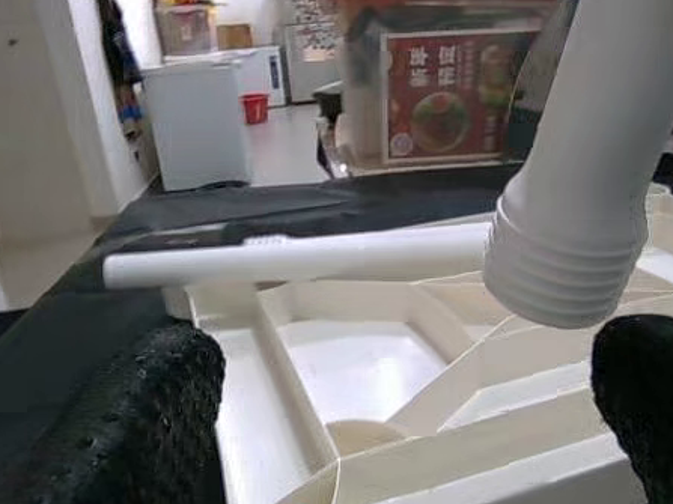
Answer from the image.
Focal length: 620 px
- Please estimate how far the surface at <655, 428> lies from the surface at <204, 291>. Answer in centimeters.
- 38.7 cm.
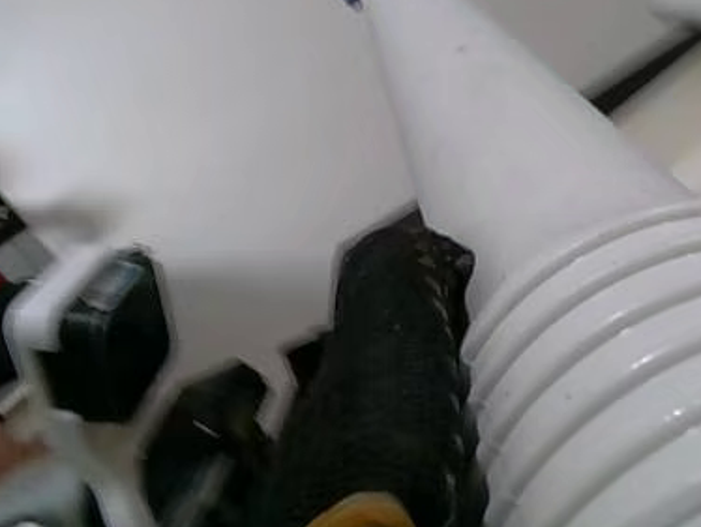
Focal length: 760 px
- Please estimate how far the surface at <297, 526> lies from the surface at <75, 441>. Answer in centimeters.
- 17.8 cm.
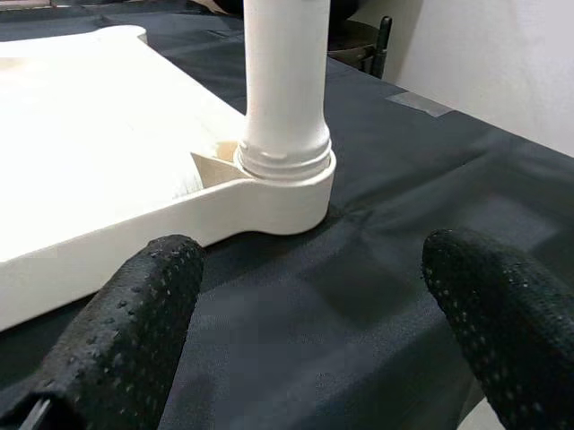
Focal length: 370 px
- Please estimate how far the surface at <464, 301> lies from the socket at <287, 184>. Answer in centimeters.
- 15.1 cm.
